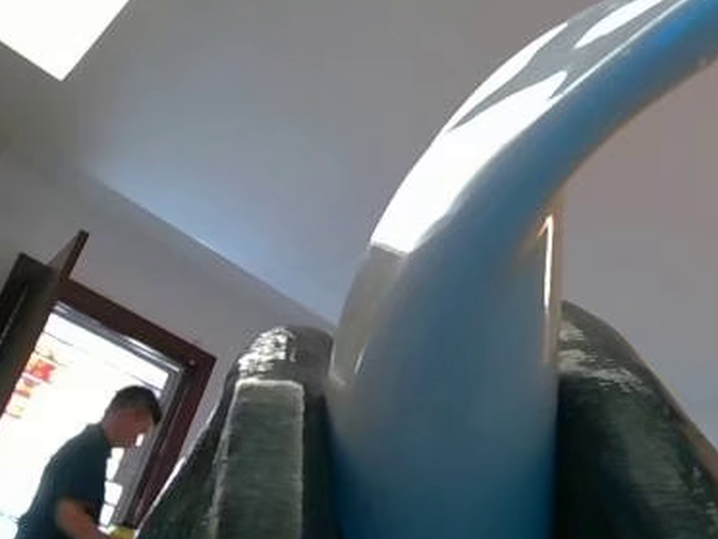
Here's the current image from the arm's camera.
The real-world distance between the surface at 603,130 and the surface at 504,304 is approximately 16mm.
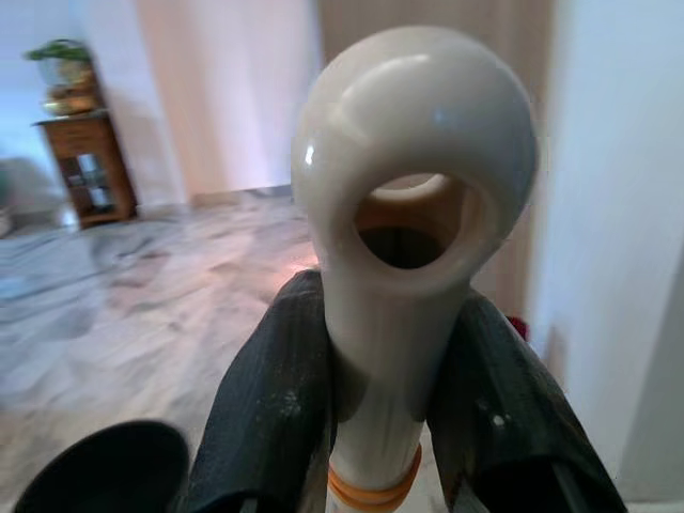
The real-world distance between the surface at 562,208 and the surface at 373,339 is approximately 991mm.
